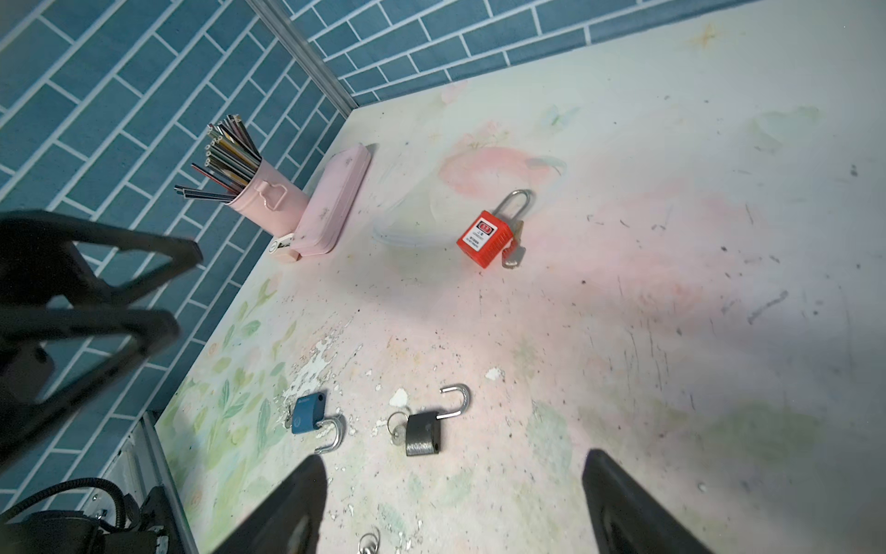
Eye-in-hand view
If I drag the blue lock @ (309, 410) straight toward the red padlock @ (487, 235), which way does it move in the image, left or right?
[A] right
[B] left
A
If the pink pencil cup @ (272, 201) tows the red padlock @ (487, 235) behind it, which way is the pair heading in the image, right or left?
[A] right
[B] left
B
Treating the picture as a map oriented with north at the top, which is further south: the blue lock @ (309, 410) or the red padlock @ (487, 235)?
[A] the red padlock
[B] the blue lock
B
